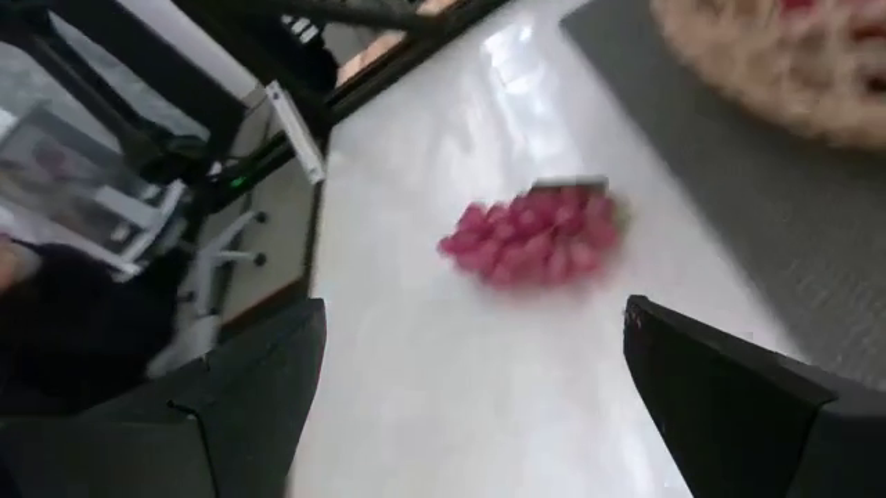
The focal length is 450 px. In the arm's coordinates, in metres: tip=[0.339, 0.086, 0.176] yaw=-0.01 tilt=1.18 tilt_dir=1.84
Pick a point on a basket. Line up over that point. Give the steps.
Basket: pixel (789, 54)
Going straight down, the gripper lands at: (668, 486)
Error right in the picture ≈ 0.120 m
Error up in the picture ≈ 0.130 m
Picture right, in the arm's axes = (cos(yaw), sin(yaw)) = (cos(-0.01), sin(-0.01)) = (1.000, -0.010)
Picture up, in the arm's axes = (-sin(yaw), cos(yaw)) = (0.010, 1.000)
Move = error right × picture right + error up × picture up = 0.120 × (1.000, -0.010) + 0.130 × (0.010, 1.000) = (0.121, 0.129) m
Target = tip + move = (0.339, 0.086) + (0.121, 0.129) = (0.460, 0.215) m
Distance to move = √(0.121² + 0.129²) = 0.177 m
Lined up before the move (within 0.02 m)? 0.177 ≥ 0.02, so no
